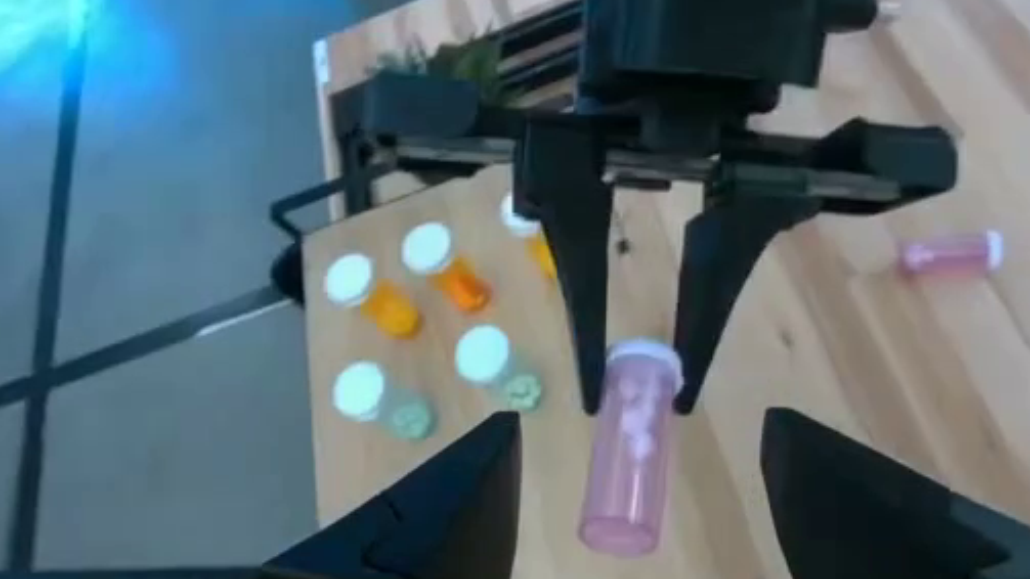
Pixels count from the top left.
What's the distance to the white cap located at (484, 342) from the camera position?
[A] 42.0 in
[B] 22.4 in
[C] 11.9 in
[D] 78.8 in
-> [C] 11.9 in
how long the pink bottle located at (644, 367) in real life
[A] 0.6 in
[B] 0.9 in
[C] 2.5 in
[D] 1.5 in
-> [C] 2.5 in
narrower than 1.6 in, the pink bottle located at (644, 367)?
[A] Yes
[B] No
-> [A] Yes
